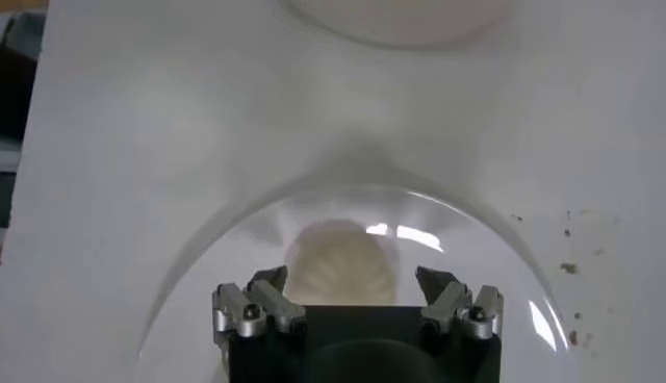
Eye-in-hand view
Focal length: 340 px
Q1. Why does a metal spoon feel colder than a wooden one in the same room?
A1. Metal conducts heat away from your hand faster than wood does.

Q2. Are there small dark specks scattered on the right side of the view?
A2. Yes, there are several small dark specks or crumbs on the right.

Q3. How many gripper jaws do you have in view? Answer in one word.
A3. Two

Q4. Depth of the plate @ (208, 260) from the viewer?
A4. ~9.4 inches

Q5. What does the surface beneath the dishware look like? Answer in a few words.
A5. A flat, pale whitish surface

